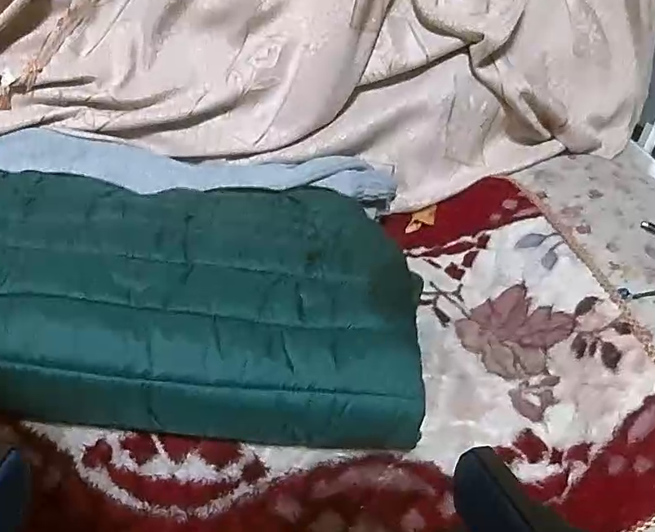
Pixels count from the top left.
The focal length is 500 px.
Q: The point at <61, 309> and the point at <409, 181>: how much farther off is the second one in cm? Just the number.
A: 42.7
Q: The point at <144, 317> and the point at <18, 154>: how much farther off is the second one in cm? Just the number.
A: 30.0
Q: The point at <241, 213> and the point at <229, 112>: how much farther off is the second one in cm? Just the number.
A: 25.6
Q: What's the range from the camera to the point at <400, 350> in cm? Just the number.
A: 32.4
